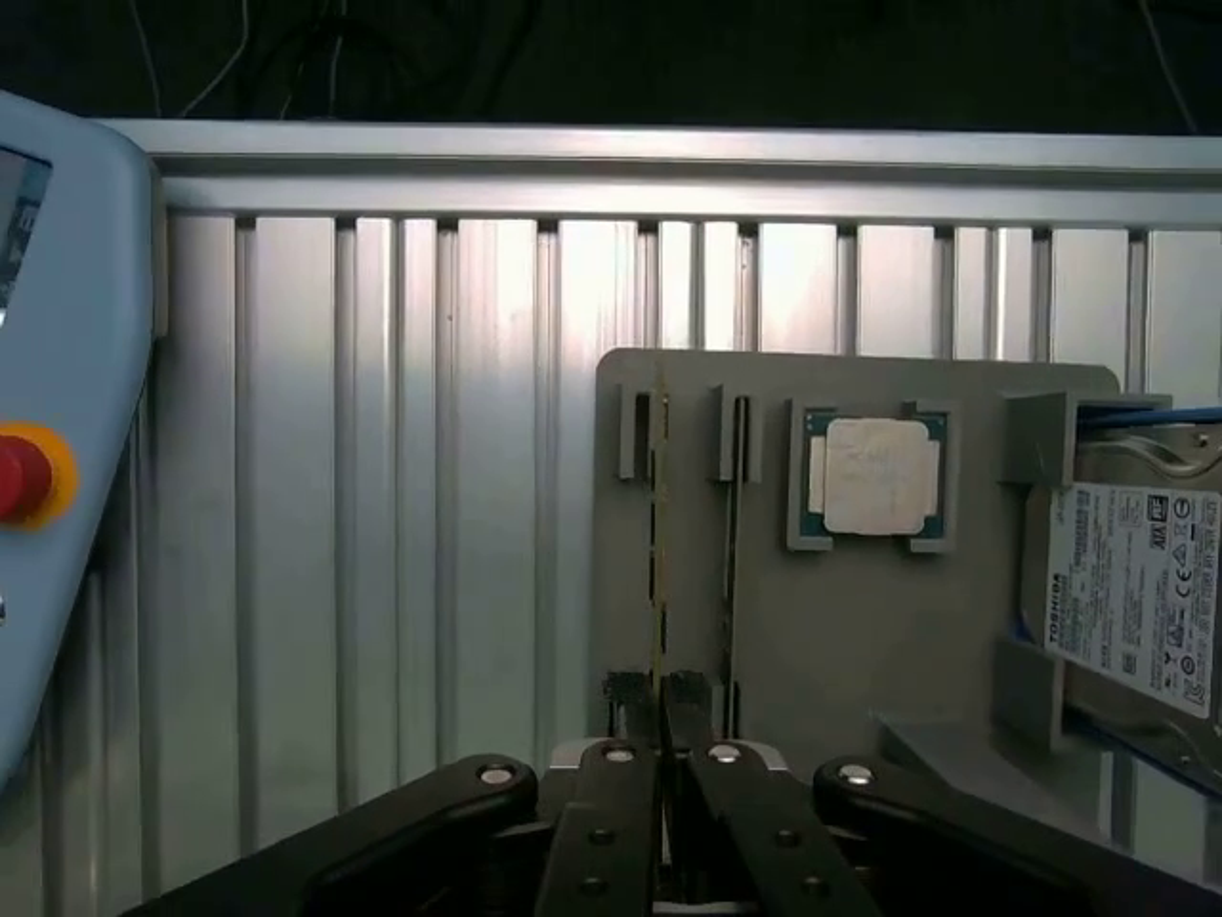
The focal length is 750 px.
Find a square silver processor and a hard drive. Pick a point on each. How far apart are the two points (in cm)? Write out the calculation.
Square silver processor: pixel (875, 478), depth ≈ 28.1 cm
Hard drive: pixel (1131, 597), depth ≈ 23.0 cm
Offset in the image plane ≈ 7.2 cm
Depth offset = 28.1 − 23.0 = 5.1 cm
Distance = √(offset in the image plane² + depth offset²) = √(7.2² + 5.1²) = 8.8 cm
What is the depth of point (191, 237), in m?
0.295
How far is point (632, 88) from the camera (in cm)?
110.2
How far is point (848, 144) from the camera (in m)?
0.299
